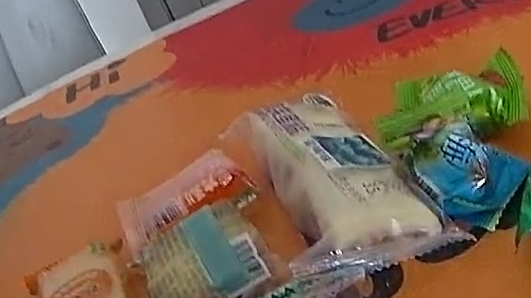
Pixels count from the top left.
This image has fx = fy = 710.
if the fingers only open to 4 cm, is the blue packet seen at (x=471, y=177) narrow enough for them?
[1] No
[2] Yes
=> 2
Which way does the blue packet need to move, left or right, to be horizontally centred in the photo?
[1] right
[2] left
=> 2
